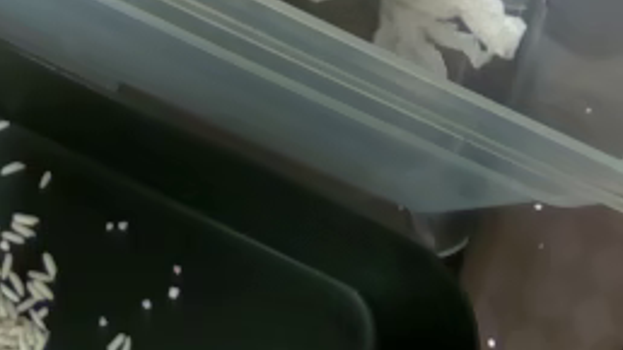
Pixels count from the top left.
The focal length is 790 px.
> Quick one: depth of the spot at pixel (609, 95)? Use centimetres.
19.7
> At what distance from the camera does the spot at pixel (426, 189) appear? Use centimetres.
19.4
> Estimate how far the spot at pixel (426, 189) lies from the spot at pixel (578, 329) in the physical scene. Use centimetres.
8.7
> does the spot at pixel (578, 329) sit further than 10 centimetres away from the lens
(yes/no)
yes
